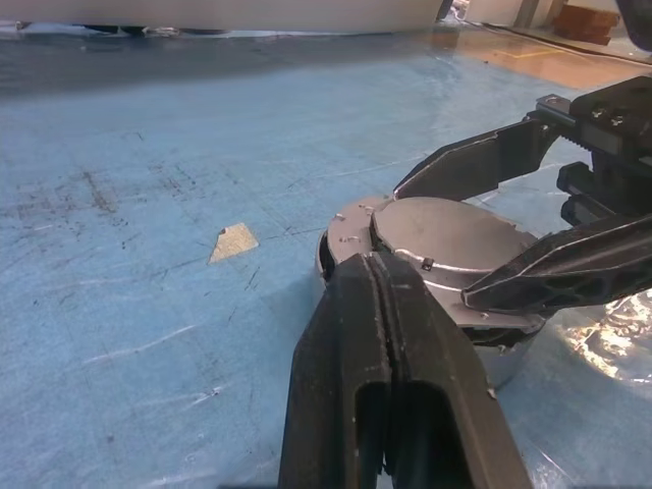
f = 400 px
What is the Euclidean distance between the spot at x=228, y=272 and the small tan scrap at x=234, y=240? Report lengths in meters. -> 0.025 metres
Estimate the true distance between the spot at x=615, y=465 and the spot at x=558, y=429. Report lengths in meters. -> 0.019 metres
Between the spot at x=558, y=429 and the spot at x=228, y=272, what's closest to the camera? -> The spot at x=558, y=429
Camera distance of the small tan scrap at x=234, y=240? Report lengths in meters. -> 0.215 metres
